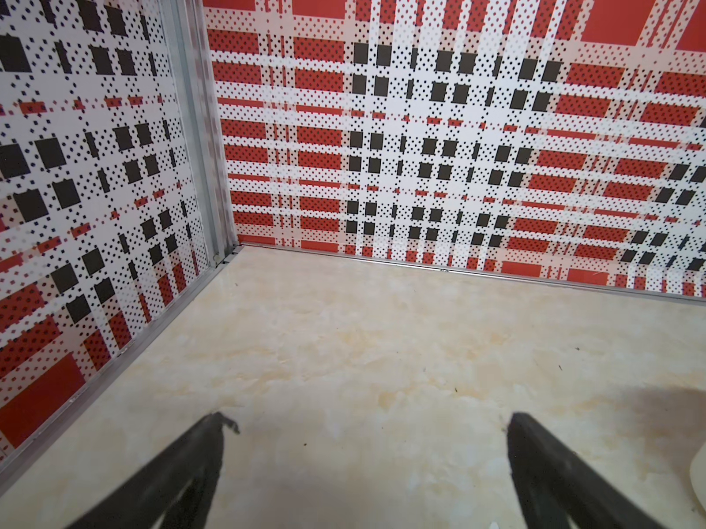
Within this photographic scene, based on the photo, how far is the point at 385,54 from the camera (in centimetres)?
39.6

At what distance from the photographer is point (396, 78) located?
40.7 cm

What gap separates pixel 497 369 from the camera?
31.8 cm

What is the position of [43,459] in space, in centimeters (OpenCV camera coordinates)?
(-23.2, 13.7, 23.3)

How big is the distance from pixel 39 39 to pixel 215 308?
0.28 metres

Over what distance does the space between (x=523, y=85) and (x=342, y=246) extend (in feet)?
1.15

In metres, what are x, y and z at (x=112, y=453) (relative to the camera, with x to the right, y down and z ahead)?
(-0.185, 0.137, 0.237)

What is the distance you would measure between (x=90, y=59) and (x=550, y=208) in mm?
606

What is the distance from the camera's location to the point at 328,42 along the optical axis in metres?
0.40

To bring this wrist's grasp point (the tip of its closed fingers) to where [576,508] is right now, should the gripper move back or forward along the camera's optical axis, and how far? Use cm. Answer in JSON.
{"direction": "back", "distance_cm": 3.2}

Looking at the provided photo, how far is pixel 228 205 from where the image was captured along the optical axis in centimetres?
52.5

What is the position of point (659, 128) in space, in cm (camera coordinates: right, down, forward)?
(42.7, -17.7, 39.4)

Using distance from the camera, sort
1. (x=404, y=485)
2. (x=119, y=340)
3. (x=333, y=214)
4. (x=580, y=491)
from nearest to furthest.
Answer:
(x=580, y=491), (x=404, y=485), (x=119, y=340), (x=333, y=214)

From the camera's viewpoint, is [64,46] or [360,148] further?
[360,148]

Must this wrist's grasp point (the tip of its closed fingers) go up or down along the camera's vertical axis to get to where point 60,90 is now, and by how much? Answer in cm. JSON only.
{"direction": "up", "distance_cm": 19.6}

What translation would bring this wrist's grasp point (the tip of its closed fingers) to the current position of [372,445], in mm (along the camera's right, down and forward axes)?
(14, 90, 152)

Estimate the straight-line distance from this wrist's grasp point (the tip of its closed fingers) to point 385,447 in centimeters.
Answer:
17.8

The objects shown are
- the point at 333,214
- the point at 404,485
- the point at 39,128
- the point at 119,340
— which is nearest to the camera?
the point at 404,485

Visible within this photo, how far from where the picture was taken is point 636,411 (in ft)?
0.91

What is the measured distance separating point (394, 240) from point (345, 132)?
18.5 cm

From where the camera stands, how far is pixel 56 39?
265 mm

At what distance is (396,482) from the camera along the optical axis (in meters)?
0.22

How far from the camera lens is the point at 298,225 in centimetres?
53.4

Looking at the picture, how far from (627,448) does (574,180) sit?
0.35m

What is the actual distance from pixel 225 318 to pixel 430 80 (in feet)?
1.32

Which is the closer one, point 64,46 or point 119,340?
point 64,46

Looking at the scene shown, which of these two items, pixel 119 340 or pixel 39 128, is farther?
pixel 119 340
